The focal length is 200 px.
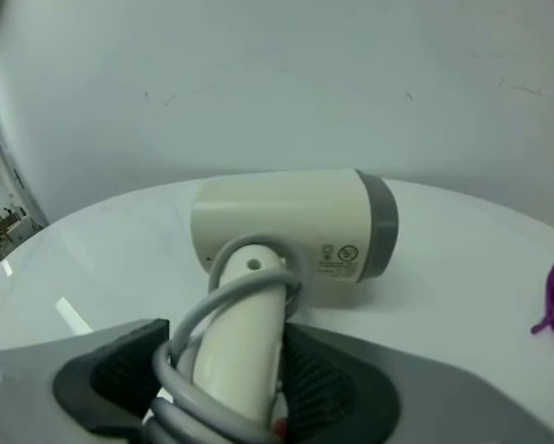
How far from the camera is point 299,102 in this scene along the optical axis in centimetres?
31.4

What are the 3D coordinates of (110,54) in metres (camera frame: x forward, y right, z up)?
(0.312, -0.392, 0.444)

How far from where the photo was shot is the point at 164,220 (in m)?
0.290

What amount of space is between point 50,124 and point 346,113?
1231 millimetres

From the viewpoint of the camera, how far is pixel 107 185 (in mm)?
615

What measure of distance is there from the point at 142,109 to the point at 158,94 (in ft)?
0.241

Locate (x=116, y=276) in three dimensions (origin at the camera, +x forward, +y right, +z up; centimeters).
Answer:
(19.1, -19.2, -6.9)

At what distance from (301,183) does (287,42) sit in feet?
0.985

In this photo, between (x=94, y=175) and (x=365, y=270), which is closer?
(x=365, y=270)

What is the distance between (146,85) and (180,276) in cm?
45.6

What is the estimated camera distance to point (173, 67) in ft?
1.044

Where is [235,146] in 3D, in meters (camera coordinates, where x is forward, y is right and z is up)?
(0.390, -0.080, 0.153)

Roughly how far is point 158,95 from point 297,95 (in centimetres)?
31.0

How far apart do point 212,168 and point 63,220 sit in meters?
0.437

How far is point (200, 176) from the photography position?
0.454 m

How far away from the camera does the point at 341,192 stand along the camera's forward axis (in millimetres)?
108

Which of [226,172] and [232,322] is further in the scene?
[226,172]

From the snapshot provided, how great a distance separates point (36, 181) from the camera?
101.9 cm

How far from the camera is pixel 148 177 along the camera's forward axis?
0.515 m

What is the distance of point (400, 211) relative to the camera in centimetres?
25.4

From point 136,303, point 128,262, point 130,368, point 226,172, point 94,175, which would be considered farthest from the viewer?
point 94,175

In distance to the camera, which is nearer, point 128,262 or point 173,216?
point 128,262

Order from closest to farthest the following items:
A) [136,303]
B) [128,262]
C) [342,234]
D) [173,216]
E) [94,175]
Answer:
1. [342,234]
2. [136,303]
3. [128,262]
4. [173,216]
5. [94,175]
